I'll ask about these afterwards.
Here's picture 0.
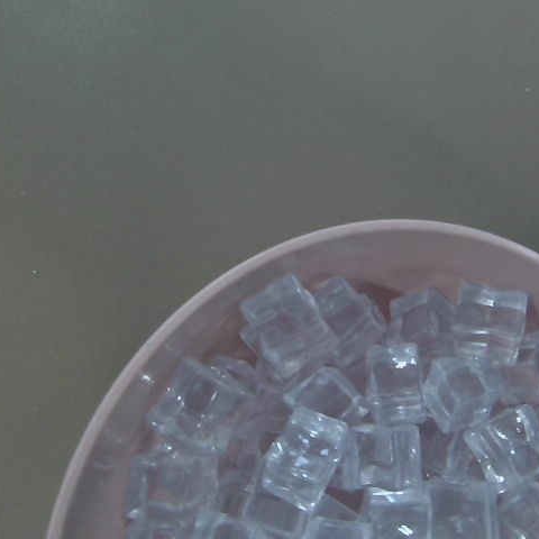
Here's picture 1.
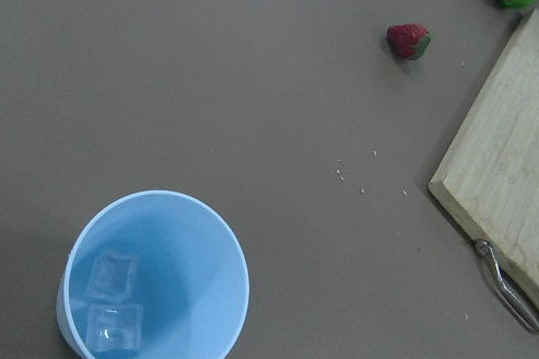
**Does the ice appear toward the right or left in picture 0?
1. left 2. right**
2

